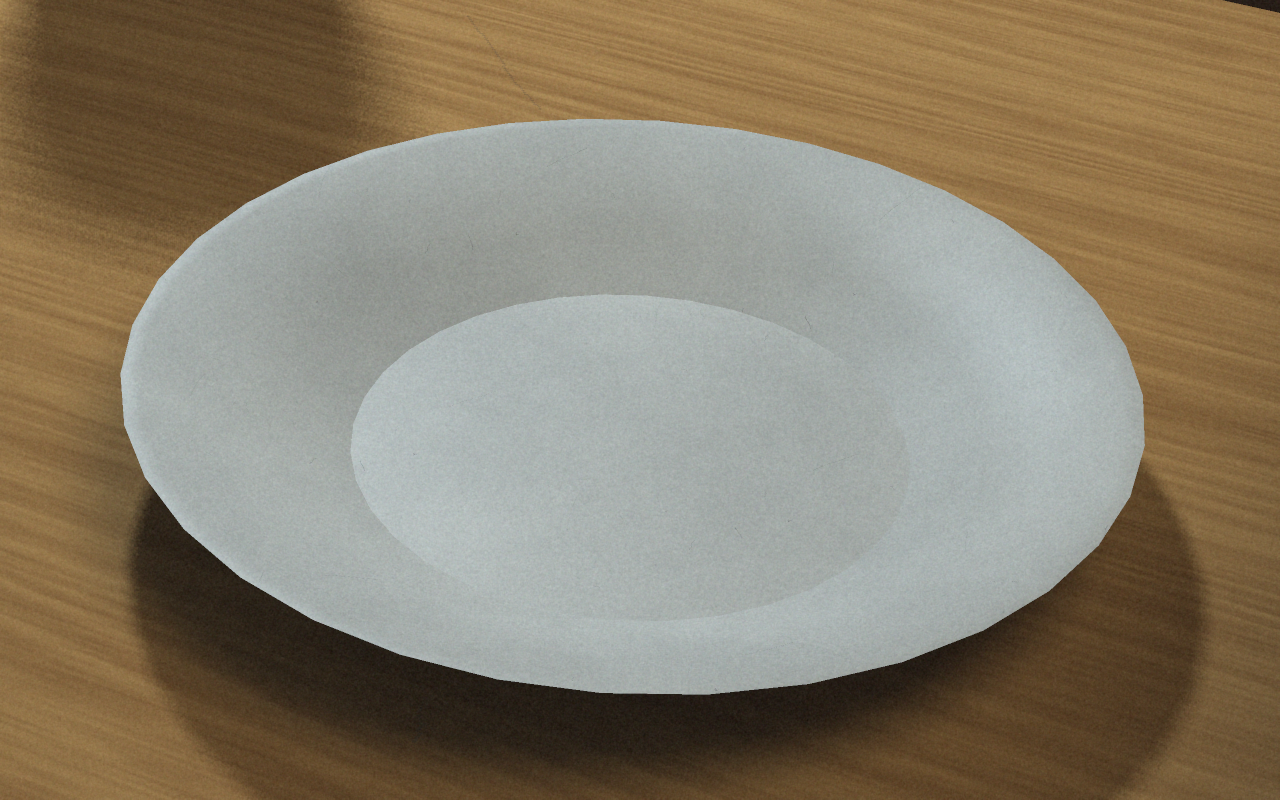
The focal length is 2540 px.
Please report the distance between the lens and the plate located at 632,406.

The distance from the camera to the plate located at 632,406 is 43.1 cm.

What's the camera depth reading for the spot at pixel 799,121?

Seen from the camera, the spot at pixel 799,121 lies at a depth of 52.7 cm.

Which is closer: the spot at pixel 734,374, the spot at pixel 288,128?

Of the spot at pixel 734,374 and the spot at pixel 288,128, the camera is closer to the spot at pixel 734,374.

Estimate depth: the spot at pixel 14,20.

The distance between the lens and the spot at pixel 14,20 is 54.8 cm.

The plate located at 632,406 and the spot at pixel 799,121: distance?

In the real scene, the plate located at 632,406 and the spot at pixel 799,121 are separated by 11.8 cm, point to point.

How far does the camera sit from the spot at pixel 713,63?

The distance between the camera and the spot at pixel 713,63 comes out to 54.7 cm.

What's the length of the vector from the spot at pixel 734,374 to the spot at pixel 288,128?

Straight-line distance, the spot at pixel 734,374 to the spot at pixel 288,128: 12.5 cm.

